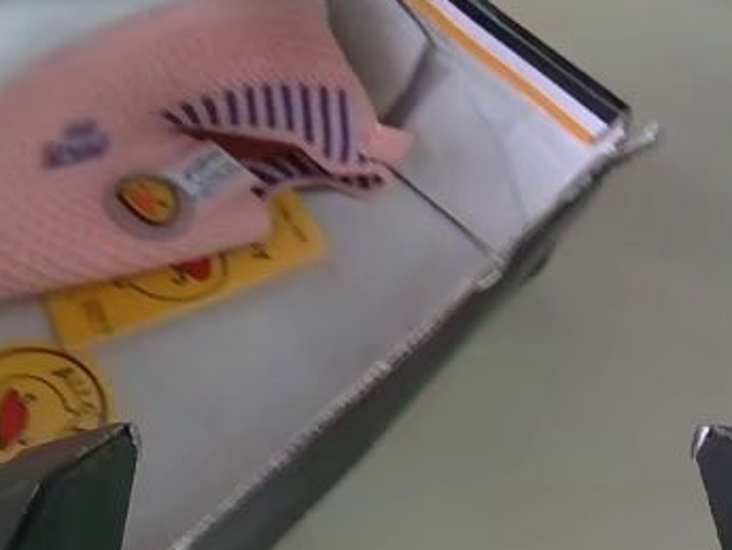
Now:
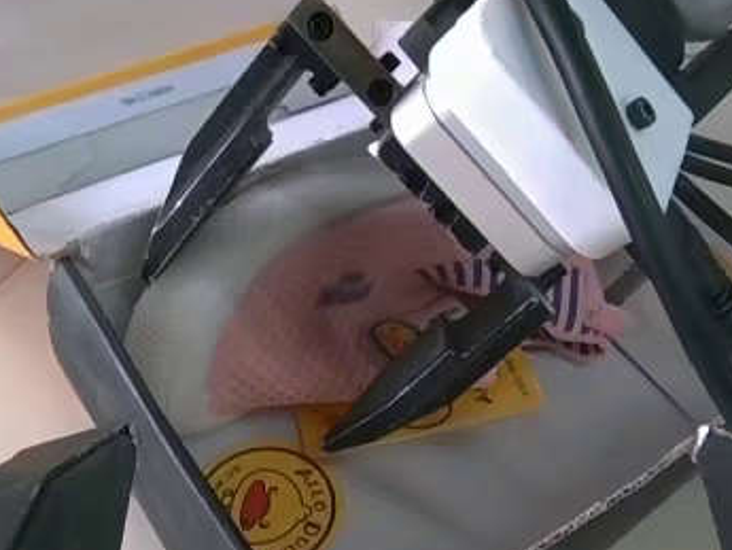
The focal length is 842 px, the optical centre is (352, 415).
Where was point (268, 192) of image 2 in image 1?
out of view
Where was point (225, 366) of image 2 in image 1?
out of view
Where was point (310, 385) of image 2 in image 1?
[55, 266]
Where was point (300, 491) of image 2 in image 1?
[61, 394]
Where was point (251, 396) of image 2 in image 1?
out of view
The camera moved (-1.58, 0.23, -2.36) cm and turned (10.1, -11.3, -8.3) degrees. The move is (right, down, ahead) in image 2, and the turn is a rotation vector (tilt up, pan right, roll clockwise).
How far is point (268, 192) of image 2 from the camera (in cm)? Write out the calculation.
Match in image 1: out of view, so can't triangulate
Estimated depth ≈ 22.8 cm
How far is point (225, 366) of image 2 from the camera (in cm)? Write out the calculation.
Match in image 1: out of view, so can't triangulate
Estimated depth ≈ 22.6 cm
